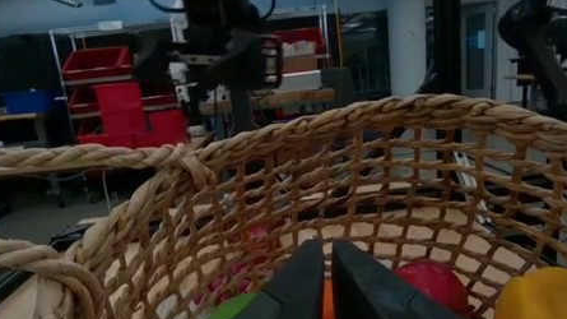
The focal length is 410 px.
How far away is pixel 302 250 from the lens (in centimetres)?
9.4

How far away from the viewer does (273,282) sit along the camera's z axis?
0.077m

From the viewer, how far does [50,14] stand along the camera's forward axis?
15.676 ft

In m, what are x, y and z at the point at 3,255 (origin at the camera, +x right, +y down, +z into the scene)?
(-0.074, 0.025, 0.108)

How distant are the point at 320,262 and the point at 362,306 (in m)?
0.016

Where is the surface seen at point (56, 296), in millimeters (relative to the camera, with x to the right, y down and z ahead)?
(-63, 38, 113)

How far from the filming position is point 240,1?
0.492m

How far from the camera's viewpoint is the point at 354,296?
7.9cm

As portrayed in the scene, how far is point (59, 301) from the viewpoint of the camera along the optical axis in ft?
0.368

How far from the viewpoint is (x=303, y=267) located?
8.4 centimetres

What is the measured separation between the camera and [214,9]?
1.632ft

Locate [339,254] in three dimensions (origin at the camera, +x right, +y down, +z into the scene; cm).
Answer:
(1.3, 2.2, 9.4)

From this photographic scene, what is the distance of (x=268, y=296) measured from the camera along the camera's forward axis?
70 millimetres
